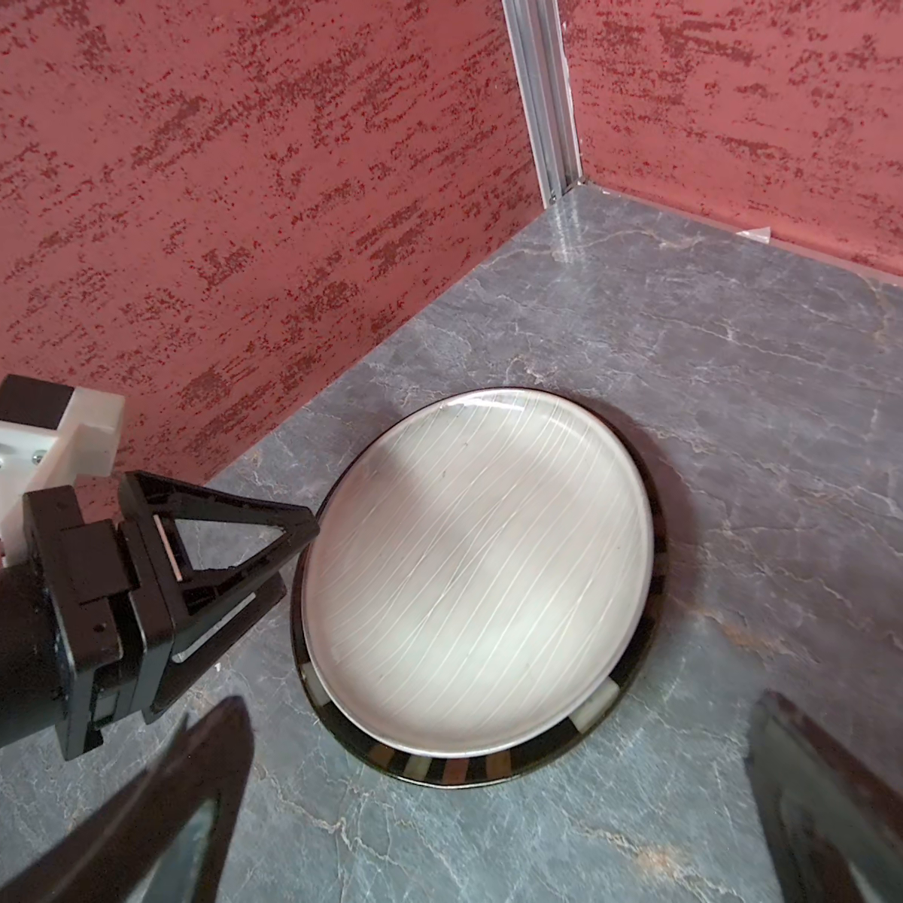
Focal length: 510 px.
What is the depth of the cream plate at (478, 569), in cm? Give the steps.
Actual span ≈ 20.1 cm
Edge pixels: (416, 753), (540, 391)
Span in pixels = √((540 − 416)² + (753 − 391)²) = 383 px
Depth = focal length × actual span / span in pixels = 510 × 20.1 / 383 = 26.8 cm
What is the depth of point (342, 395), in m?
0.44
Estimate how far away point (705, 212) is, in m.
0.47
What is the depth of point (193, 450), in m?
0.47
